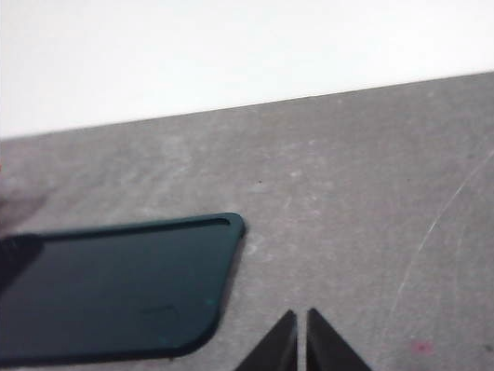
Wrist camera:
Relative to the gripper, how far over to the left or right is the flat dark tray seen at (115, 289)?
left 0.149 meters
If the gripper moves 0.1 meters in the direction it points, is it still short of the flat dark tray seen at (115, 289), or not?
yep
